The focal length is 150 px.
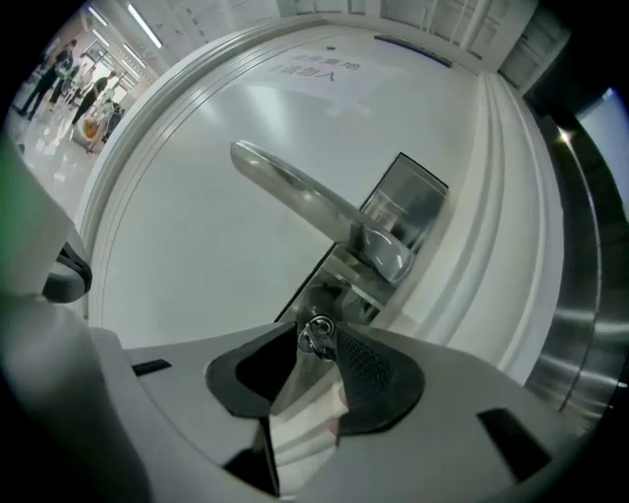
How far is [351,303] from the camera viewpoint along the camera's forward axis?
0.121 metres

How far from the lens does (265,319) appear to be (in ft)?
0.445

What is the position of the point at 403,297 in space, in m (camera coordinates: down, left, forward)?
(0.044, -0.082, 0.123)

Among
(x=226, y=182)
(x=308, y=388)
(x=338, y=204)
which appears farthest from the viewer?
(x=226, y=182)

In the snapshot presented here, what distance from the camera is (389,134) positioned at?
5.79 inches

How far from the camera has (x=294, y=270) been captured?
5.50 inches

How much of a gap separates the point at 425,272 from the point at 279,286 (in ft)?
0.466

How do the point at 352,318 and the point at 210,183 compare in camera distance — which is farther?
the point at 210,183

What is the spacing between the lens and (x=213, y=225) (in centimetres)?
15.5

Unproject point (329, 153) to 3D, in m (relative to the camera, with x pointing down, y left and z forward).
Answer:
(-0.111, -0.016, 0.151)

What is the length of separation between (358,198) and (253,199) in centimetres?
11.4

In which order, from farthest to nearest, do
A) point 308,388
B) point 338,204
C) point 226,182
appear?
point 226,182, point 308,388, point 338,204

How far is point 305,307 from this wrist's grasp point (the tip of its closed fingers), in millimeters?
21

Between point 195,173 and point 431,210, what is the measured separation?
0.314 meters

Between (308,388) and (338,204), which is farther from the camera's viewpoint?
(308,388)

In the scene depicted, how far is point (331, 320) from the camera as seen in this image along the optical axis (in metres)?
0.119

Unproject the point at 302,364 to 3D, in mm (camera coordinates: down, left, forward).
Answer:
(109, 13, 120)

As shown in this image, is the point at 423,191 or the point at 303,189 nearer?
the point at 303,189

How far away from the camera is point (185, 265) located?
0.503 ft

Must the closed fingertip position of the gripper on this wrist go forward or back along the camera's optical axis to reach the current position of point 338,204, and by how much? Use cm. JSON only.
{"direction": "back", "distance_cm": 3.3}

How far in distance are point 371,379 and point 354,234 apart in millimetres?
78

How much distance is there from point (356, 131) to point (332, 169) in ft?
0.227

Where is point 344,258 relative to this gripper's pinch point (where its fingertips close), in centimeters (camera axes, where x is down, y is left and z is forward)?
(-4.6, -3.2, 1.9)

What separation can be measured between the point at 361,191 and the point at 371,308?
114 mm

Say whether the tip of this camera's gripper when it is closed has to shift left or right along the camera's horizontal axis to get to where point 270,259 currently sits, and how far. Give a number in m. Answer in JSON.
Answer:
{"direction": "left", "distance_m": 0.038}

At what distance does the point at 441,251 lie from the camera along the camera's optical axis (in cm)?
11.8

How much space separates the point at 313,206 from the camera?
0.252ft
